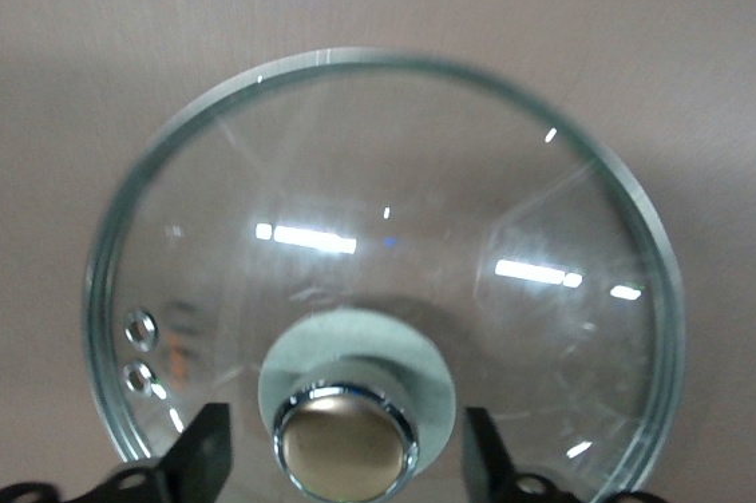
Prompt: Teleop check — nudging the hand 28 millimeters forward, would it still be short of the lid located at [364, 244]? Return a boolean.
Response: True

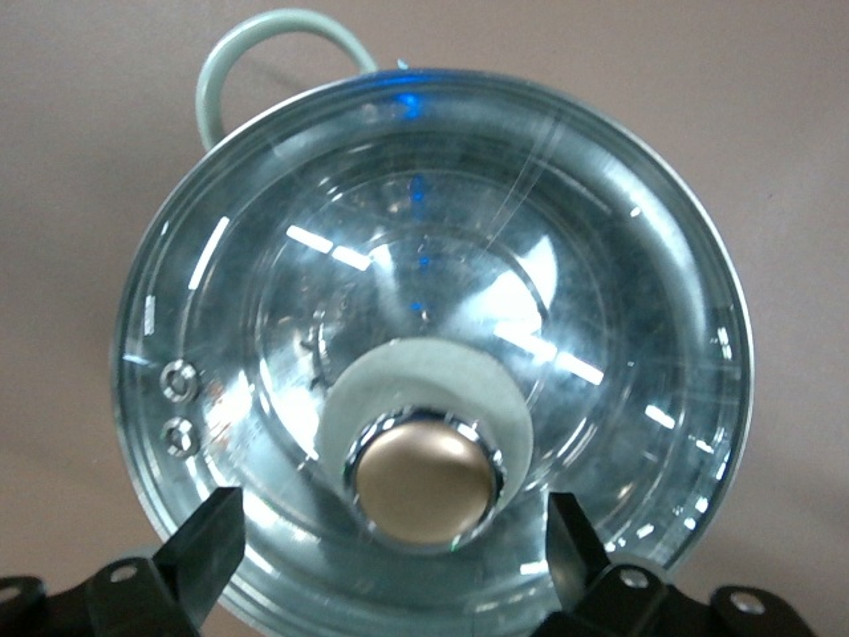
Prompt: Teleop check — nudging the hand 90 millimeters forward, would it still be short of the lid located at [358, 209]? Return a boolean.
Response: False

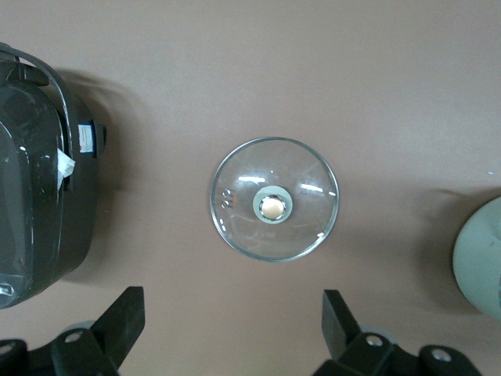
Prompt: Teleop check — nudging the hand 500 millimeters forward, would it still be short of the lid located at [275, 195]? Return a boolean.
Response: False

